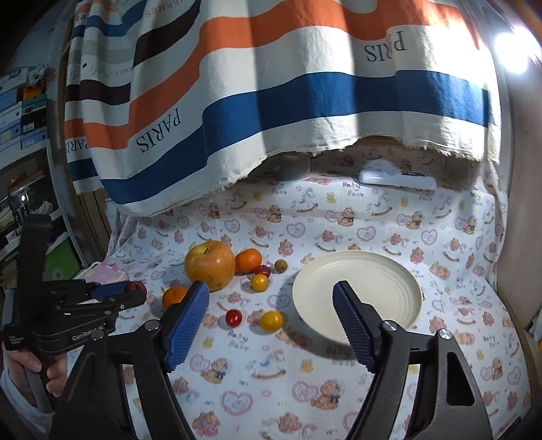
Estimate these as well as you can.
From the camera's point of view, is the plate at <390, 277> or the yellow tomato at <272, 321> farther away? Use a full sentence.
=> In this photo, of the yellow tomato at <272, 321> and the plate at <390, 277>, the more distant one is the plate.
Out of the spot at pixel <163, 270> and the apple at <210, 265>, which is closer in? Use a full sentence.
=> In the depth comparison of the spot at pixel <163, 270> and the apple at <210, 265>, the closer one is the apple at <210, 265>.
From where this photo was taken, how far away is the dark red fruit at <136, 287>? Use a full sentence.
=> The dark red fruit at <136, 287> is at a depth of 199 mm.
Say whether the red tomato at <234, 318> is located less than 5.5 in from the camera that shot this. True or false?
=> false
